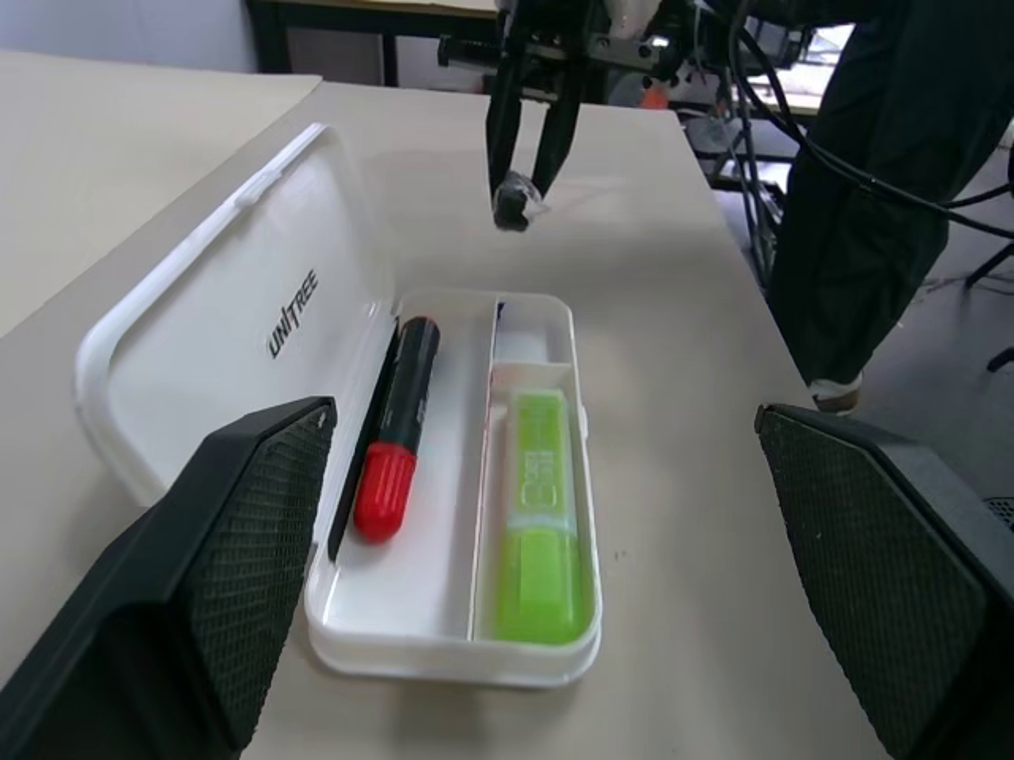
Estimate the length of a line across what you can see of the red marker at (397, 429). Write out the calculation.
Real size ~ 1.5 cm
Edge pixels: (379, 425), (421, 435)
Size in the image = sqrt((421 - 379)**2 + (435 - 425)**2) = 43 px
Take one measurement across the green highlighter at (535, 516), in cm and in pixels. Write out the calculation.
Real size ~ 2.2 cm
Edge pixels: (506, 516), (575, 516)
Size in the image = 575 - 506 = 69 px
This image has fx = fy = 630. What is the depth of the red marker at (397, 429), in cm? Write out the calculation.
Distance from the camera = focal length * real size / size in the image = 630 * 1.5 / 43 = 22.0 cm
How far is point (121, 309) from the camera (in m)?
0.12
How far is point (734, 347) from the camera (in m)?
0.30
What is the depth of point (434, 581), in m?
0.18
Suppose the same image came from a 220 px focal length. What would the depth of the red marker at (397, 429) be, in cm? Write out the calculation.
Distance from the camera = focal length * real size / size in the image = 220 * 1.5 / 43 = 7.7 cm
